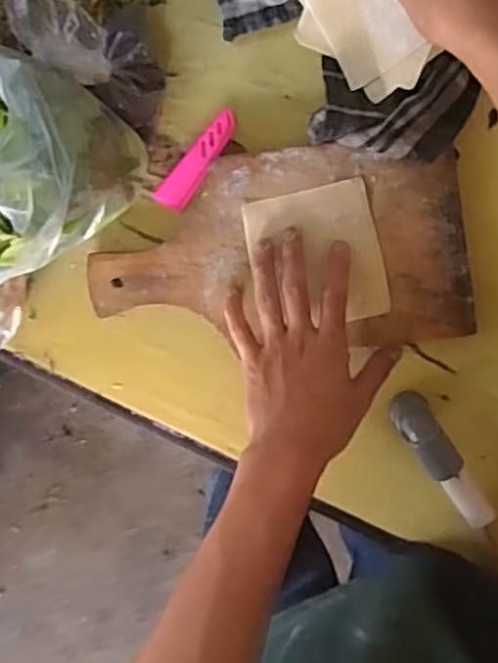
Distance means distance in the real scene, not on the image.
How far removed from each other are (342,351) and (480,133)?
0.670 feet

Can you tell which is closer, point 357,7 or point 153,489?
point 357,7

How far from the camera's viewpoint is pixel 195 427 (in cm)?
60.9

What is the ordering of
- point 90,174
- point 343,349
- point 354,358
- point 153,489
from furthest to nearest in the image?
point 153,489 → point 354,358 → point 343,349 → point 90,174

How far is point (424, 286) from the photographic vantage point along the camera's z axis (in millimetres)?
544

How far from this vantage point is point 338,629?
1.785ft

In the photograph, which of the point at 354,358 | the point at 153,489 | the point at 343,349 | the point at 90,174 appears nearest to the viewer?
the point at 90,174

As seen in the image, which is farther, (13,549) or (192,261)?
(13,549)

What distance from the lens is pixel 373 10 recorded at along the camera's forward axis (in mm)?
501

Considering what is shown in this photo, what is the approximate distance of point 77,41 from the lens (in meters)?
0.464

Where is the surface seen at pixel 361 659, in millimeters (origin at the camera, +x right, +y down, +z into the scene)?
(78, 222, 505)

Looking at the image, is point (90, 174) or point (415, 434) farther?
point (415, 434)

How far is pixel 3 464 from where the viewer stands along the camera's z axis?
4.946 feet

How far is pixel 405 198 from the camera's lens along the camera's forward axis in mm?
532

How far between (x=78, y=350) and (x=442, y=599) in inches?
13.35

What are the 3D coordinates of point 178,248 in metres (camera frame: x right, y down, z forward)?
(-0.056, -0.067, 0.560)

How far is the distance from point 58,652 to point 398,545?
1.296 metres

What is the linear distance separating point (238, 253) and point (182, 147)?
99 mm

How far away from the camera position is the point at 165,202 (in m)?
0.560

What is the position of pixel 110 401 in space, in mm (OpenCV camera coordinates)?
(-117, 57, 611)

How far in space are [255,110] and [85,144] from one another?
15.6 cm

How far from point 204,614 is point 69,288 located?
0.961 feet

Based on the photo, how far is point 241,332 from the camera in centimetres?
54.2
